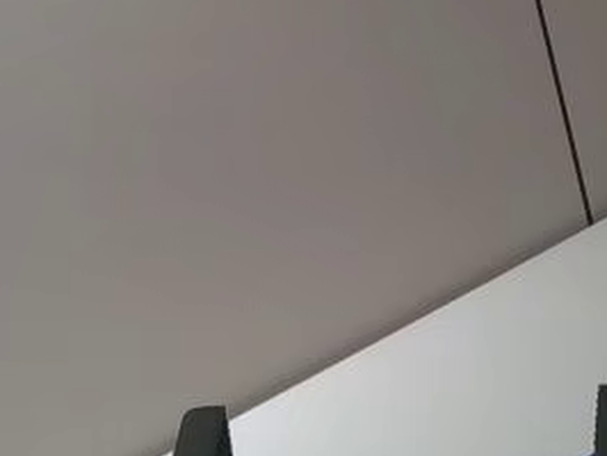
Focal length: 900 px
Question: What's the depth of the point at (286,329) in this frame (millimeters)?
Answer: around 581 millimeters

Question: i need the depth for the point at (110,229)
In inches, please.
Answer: around 20.6 inches

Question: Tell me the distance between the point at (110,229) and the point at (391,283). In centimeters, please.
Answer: around 18.9 centimeters

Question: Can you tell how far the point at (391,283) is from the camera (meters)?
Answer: around 0.602 meters

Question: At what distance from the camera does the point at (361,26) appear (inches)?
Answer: around 21.5 inches

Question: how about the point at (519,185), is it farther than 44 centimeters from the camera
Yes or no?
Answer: yes

